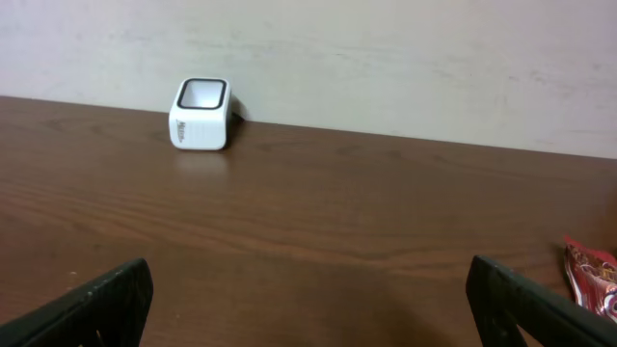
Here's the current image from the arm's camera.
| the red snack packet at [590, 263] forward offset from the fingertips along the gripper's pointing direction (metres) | 0.167 |
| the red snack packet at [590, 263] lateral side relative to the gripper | right |
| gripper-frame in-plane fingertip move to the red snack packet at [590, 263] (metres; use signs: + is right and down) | [0.275, 0.134] |
